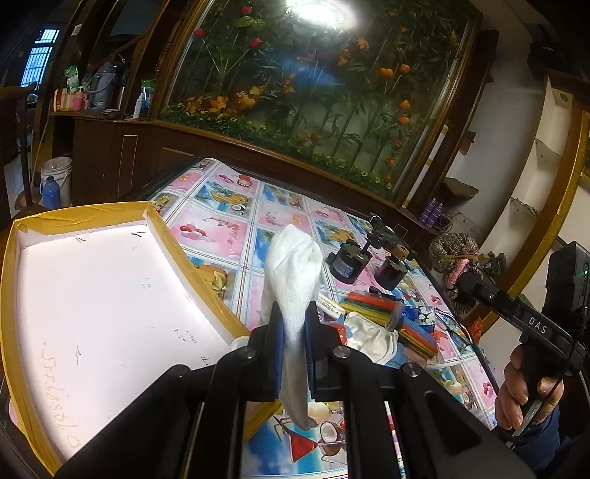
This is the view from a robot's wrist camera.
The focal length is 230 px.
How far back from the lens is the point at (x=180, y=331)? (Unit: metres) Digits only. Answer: 0.206
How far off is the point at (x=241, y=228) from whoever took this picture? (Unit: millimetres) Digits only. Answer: 434
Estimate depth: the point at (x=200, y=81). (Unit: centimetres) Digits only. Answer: 104.6
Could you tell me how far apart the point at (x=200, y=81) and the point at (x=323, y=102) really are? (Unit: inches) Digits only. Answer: 31.5
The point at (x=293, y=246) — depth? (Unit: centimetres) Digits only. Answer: 13.2
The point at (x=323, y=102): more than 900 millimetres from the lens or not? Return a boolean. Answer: True
